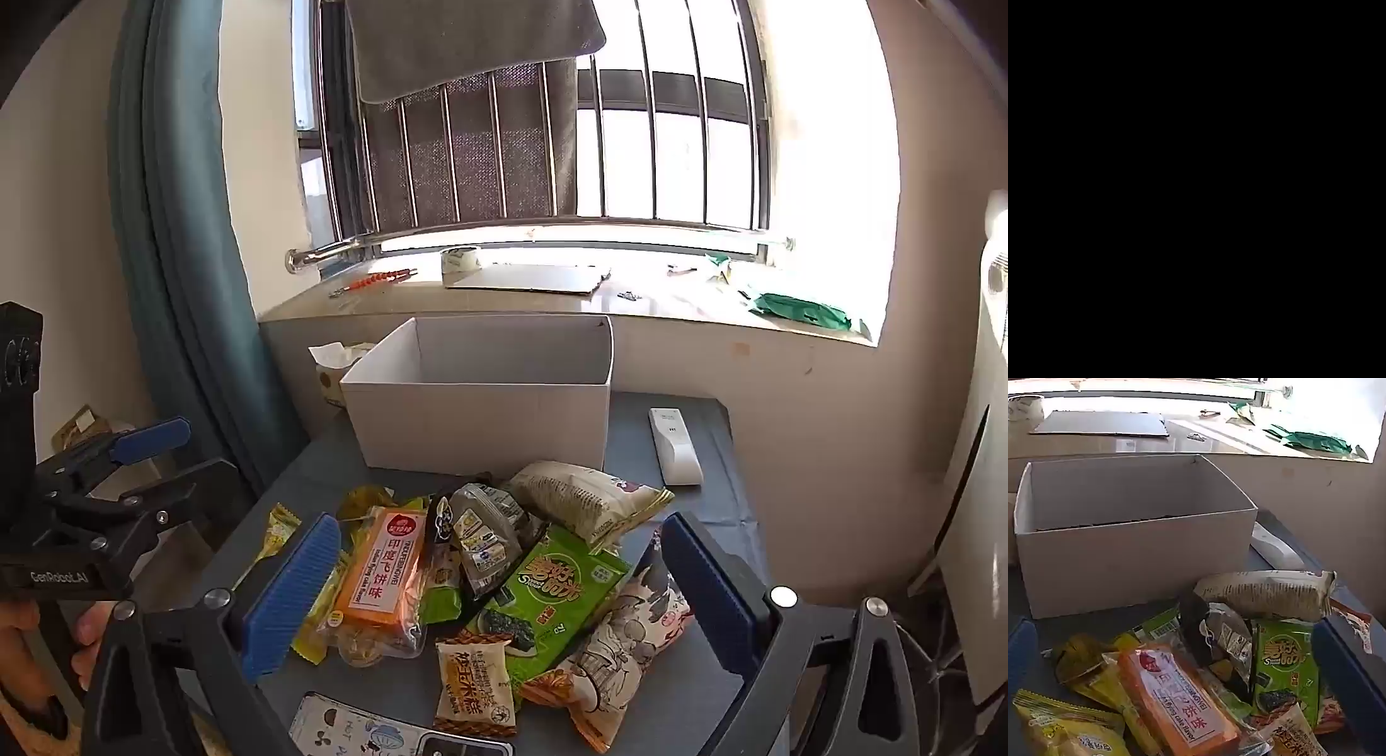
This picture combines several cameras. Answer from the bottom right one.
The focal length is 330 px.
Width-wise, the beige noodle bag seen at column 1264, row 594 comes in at five centimetres.
